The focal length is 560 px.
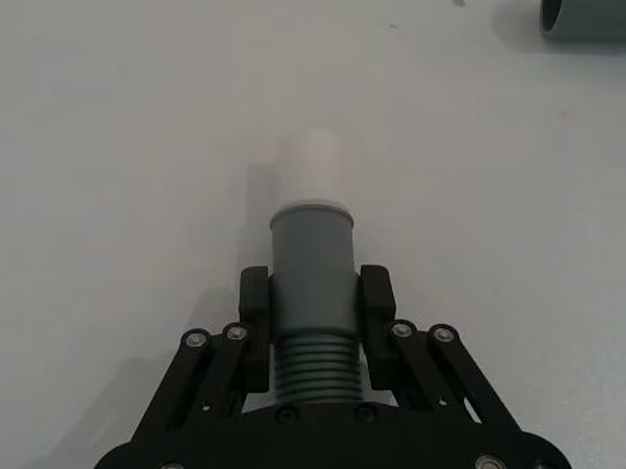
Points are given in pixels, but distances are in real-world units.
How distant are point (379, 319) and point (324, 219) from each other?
35 millimetres

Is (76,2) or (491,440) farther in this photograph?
(76,2)

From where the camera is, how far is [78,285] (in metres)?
0.172

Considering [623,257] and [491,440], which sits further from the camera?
[623,257]

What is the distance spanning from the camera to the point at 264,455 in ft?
0.332

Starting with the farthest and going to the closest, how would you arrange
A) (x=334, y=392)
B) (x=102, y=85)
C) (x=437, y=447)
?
(x=102, y=85) → (x=334, y=392) → (x=437, y=447)

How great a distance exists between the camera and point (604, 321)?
0.169 metres

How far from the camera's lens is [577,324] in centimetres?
16.8

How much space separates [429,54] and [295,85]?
0.054 meters

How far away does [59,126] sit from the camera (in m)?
0.197

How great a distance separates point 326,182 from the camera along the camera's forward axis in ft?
0.554

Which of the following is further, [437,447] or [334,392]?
[334,392]

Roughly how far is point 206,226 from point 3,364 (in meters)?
0.073

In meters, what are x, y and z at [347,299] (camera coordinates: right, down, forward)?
(0.009, 0.018, 0.155)

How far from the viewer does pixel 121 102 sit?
0.204 metres

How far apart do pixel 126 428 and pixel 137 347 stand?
0.023 m

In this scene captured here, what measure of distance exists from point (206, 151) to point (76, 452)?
0.104 meters

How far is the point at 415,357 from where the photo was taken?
14.1 cm

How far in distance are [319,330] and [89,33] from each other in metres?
0.157

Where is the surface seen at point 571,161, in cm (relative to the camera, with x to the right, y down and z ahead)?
(9.0, -2.6, 19.5)

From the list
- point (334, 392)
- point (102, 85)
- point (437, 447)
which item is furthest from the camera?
point (102, 85)

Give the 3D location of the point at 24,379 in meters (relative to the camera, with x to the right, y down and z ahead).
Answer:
(-0.084, 0.042, 0.159)

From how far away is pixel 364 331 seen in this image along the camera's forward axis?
151mm
